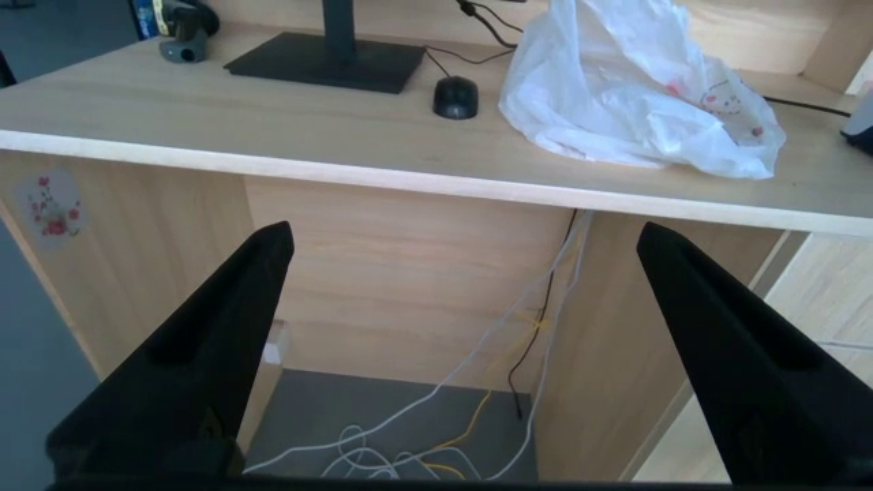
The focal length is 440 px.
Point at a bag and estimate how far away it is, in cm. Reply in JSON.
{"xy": [617, 96], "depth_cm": 38.9}
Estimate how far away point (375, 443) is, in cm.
110.5
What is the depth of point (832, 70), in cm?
67.6
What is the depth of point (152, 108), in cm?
46.8
